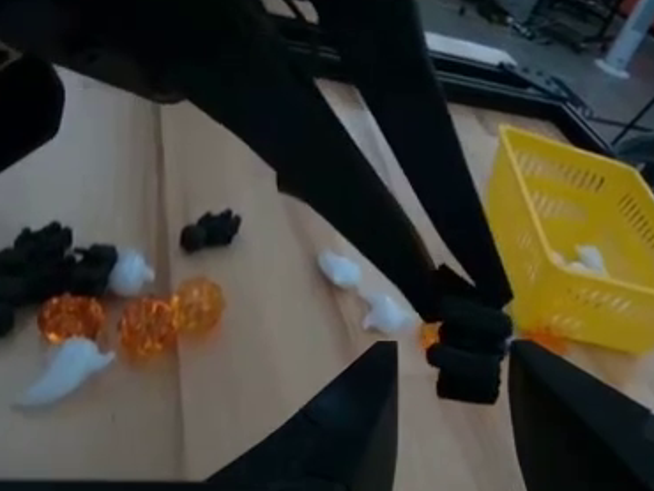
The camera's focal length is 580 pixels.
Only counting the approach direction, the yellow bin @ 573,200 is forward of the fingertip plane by 0.32 meters.
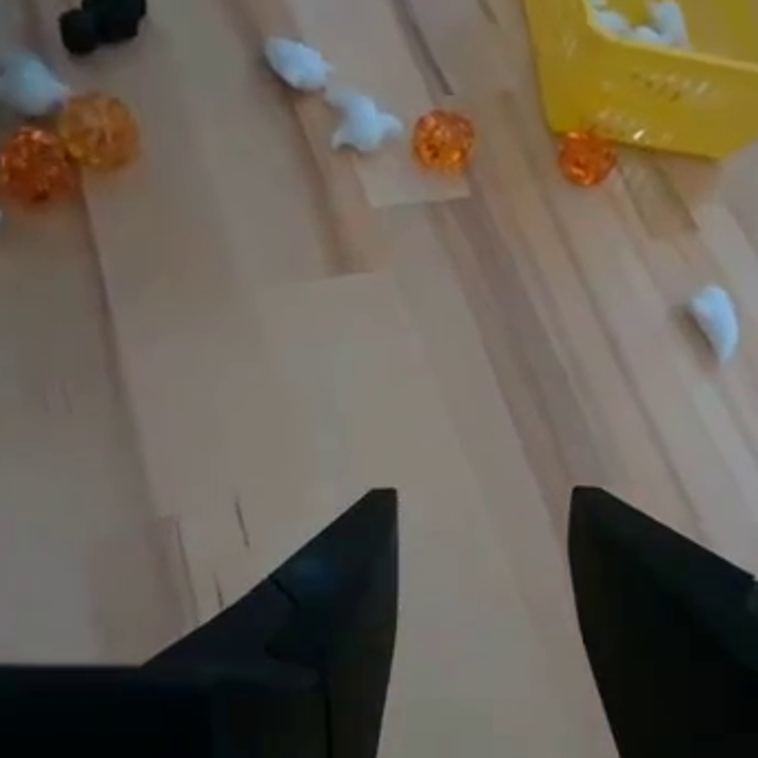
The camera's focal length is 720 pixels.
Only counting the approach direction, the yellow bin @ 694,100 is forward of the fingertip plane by 0.20 meters.
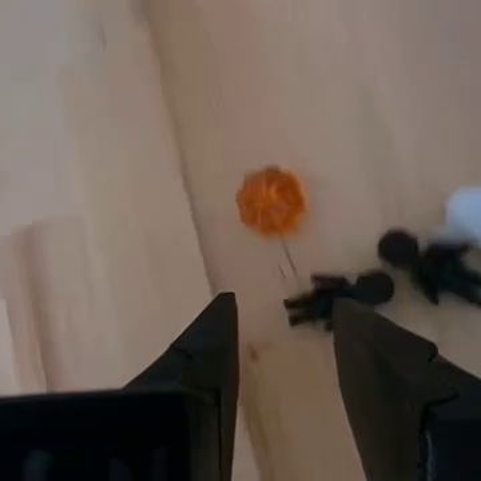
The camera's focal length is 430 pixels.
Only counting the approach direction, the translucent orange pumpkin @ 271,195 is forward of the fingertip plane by 0.05 meters.
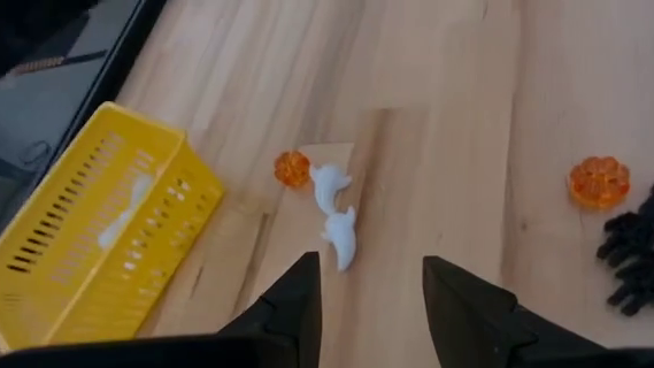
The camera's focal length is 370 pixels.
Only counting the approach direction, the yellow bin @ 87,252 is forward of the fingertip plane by 0.16 meters.
